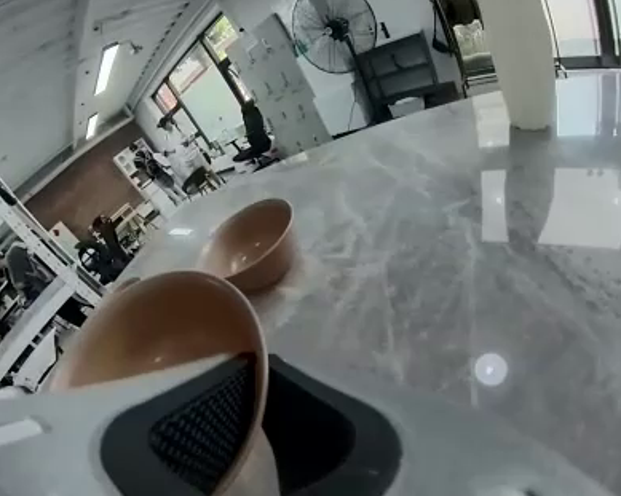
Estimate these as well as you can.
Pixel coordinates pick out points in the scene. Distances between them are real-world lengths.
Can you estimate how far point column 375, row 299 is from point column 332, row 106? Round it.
294 cm
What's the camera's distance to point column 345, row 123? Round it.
270 cm
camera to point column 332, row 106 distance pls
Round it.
259 cm
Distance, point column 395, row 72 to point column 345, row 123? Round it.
81 cm
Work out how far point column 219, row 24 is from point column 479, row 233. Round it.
474 cm
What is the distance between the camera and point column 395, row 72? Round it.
233 cm
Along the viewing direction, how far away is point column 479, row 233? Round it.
19 cm
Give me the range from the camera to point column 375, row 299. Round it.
19 cm
